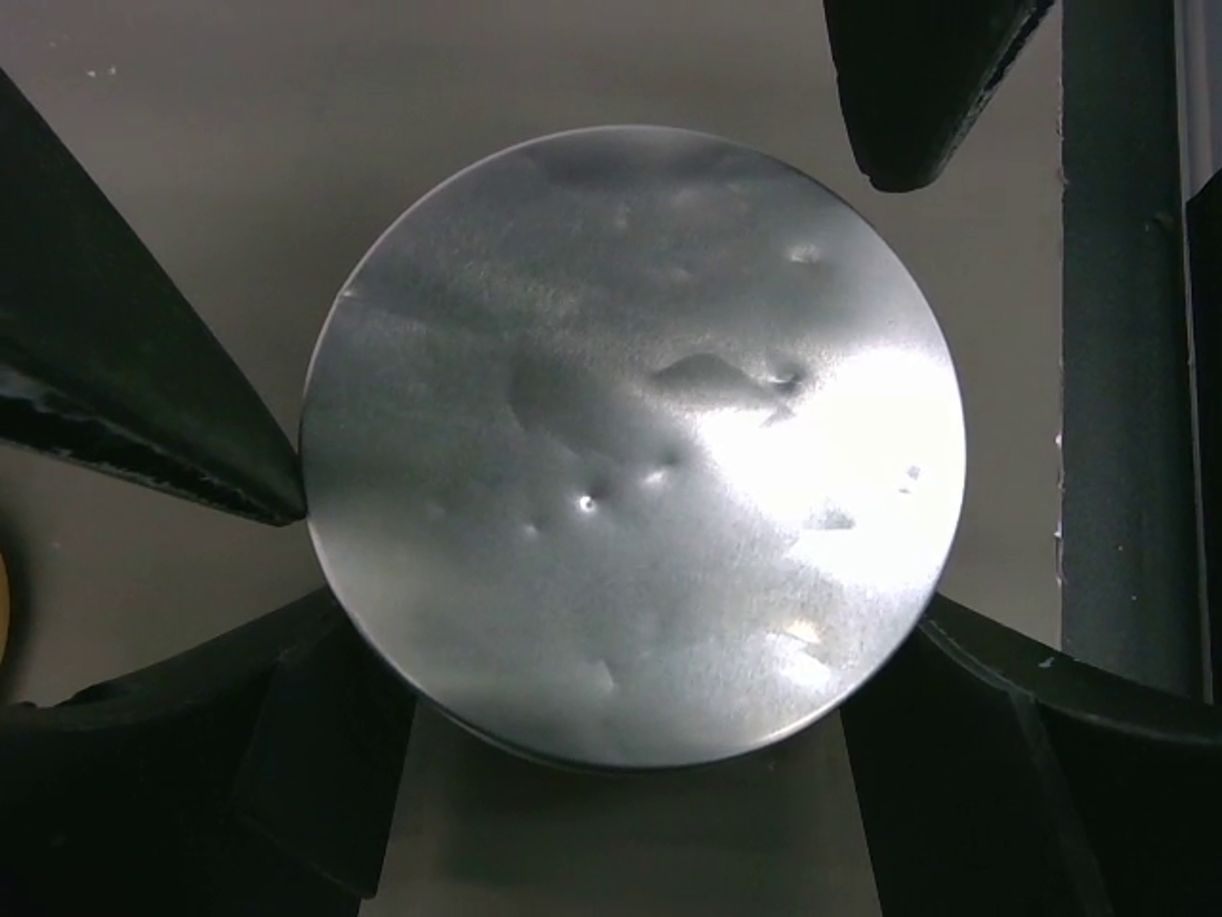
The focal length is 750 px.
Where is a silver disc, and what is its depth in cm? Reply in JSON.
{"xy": [634, 419], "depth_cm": 9.0}
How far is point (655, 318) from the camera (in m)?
0.093
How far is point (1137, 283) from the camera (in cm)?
18.4
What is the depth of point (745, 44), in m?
0.185
